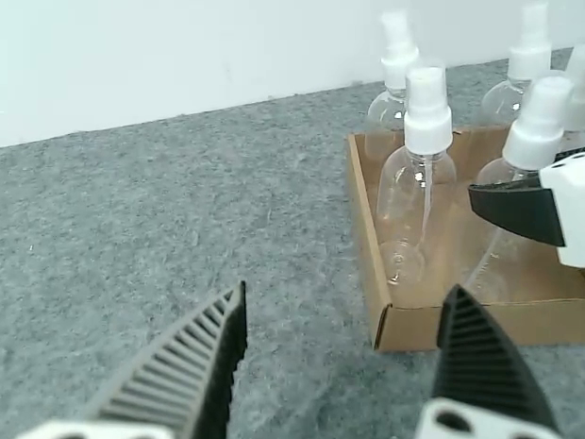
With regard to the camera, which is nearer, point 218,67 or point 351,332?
point 351,332

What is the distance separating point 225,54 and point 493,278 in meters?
0.402

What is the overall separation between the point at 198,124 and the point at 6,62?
226 millimetres

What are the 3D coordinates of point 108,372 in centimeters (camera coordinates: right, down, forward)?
(-13.1, 10.8, 30.2)

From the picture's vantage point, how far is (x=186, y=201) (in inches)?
16.64

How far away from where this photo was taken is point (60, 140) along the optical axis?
0.517 m

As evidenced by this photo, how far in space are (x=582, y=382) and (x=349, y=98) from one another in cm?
38.5

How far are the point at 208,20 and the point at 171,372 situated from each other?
494mm

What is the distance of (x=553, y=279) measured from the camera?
30.6 centimetres

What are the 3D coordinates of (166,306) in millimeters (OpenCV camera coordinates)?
(-99, 68, 336)

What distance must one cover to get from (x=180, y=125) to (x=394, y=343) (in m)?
0.373

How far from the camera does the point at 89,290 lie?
1.164ft

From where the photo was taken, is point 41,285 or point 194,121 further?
point 194,121

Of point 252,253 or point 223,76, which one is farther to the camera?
point 223,76

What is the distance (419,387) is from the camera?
273 millimetres

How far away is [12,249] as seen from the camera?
1.298ft

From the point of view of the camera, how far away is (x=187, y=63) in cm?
53.0

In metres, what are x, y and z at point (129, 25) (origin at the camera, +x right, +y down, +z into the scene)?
(-0.185, -0.220, 0.489)

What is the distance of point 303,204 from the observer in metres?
0.405

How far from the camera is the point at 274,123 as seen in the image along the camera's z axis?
19.97 inches

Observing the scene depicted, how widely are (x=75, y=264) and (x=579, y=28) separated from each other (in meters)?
0.689
